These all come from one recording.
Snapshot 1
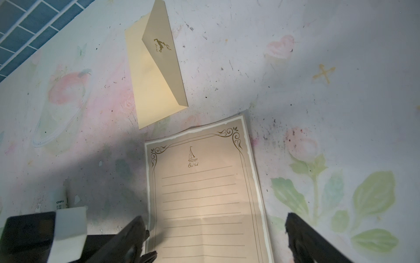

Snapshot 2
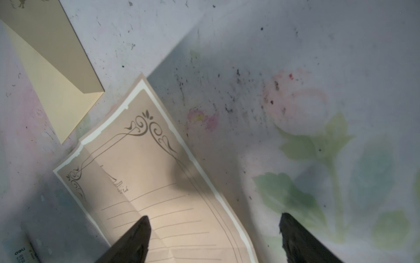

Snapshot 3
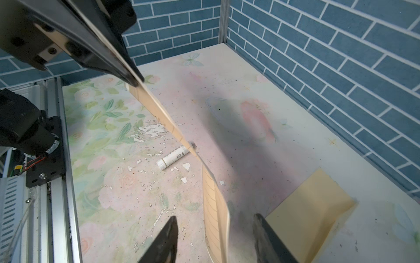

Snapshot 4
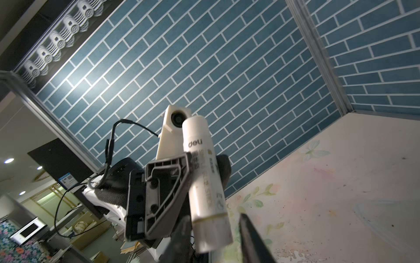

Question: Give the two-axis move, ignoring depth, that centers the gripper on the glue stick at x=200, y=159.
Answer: 9mm to the left and 25mm up, then it's aligned.

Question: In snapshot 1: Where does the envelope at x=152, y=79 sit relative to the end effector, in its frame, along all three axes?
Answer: About 117mm to the left, 52mm up and 247mm forward.

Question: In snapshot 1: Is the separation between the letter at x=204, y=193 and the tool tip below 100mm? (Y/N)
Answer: N.

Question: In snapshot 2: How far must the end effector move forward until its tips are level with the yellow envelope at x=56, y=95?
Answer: Close to 128mm.

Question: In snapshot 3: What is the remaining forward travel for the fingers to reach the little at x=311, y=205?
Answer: That'd be 188mm.

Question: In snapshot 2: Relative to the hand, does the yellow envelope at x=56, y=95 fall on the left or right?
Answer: Left, no doubt.

